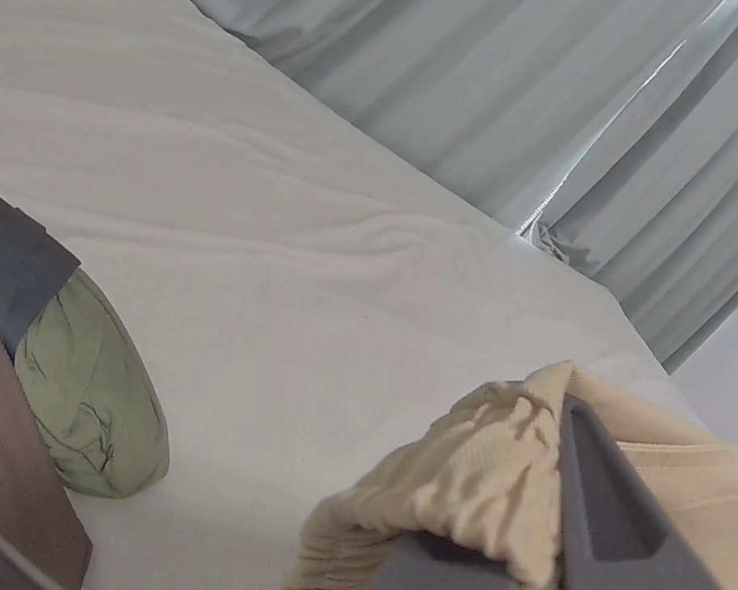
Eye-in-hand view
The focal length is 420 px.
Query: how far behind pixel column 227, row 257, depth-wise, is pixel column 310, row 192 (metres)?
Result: 0.217 metres
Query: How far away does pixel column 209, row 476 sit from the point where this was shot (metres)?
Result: 0.328 metres
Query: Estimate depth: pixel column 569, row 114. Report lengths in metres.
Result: 1.082 metres
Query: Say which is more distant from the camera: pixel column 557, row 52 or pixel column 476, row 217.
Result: pixel column 476, row 217
